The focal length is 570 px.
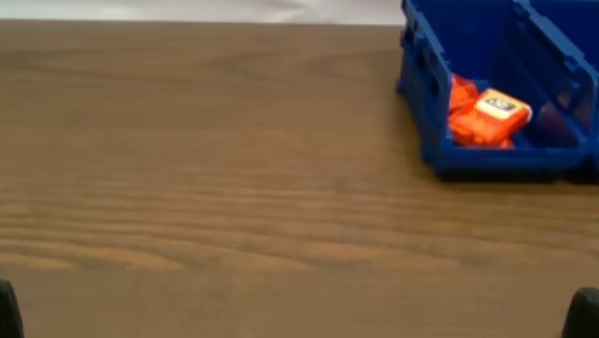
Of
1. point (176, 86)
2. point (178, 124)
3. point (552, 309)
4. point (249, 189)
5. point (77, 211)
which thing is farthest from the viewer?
point (176, 86)

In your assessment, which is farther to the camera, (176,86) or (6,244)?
(176,86)

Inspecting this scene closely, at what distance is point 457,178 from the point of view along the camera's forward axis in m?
0.408

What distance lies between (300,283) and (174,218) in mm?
93

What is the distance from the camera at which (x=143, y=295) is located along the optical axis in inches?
12.27

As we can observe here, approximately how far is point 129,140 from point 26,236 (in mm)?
110

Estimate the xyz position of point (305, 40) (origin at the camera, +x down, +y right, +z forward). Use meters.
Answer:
(-0.134, 0.006, 0.581)

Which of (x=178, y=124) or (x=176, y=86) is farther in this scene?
(x=176, y=86)

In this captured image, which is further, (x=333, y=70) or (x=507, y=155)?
(x=333, y=70)

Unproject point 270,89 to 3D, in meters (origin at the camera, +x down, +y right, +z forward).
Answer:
(-0.070, -0.026, 0.496)

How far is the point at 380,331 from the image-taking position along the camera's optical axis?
302 millimetres

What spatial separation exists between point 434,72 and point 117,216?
0.232m

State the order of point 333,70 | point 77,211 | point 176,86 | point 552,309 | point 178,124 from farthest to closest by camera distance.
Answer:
point 333,70 > point 176,86 > point 178,124 > point 77,211 > point 552,309

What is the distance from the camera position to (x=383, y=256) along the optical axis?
0.343 m

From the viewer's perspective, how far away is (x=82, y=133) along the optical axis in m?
0.430

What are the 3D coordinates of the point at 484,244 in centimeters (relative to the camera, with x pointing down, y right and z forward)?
(4.6, 11.3, 35.6)

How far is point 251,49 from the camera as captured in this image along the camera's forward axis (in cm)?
55.6

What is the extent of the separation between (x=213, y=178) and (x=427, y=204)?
147 mm

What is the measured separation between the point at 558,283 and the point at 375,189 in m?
0.124

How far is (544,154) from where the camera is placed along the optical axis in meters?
0.380

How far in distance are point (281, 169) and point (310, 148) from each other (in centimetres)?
3.4

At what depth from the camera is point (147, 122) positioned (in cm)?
44.6

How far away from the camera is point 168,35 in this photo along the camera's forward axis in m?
0.574
